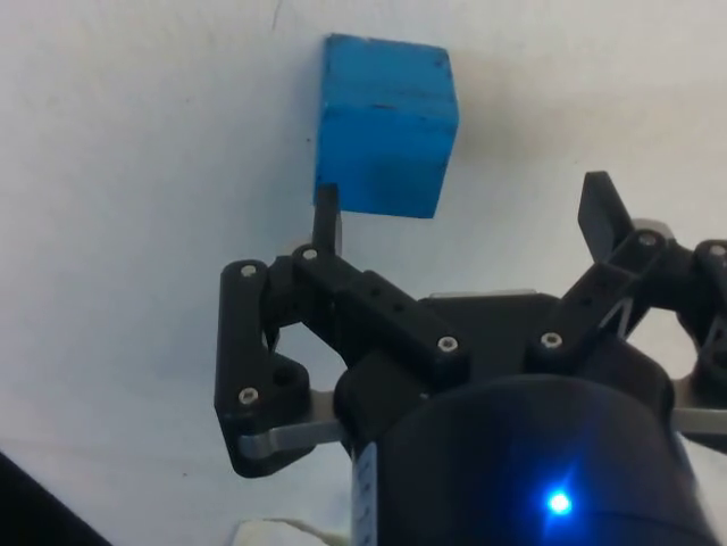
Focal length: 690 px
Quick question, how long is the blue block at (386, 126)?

0.069 m.

